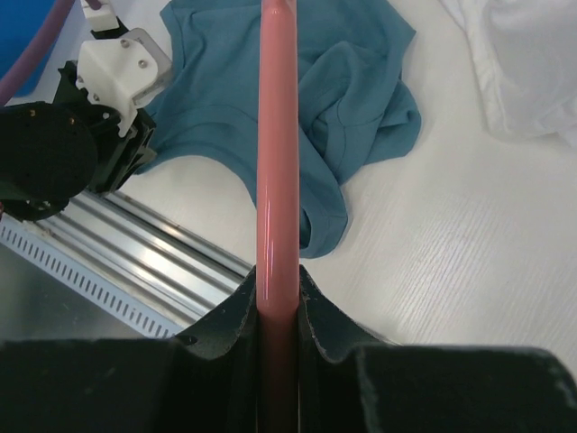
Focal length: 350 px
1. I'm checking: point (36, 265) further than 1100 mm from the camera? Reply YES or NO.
NO
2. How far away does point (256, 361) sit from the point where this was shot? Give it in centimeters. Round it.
about 9 cm
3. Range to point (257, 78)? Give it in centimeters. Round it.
about 37 cm
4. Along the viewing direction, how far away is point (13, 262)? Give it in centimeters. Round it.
about 52 cm
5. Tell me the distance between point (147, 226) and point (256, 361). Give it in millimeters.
about 407 mm
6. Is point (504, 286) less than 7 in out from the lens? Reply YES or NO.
NO
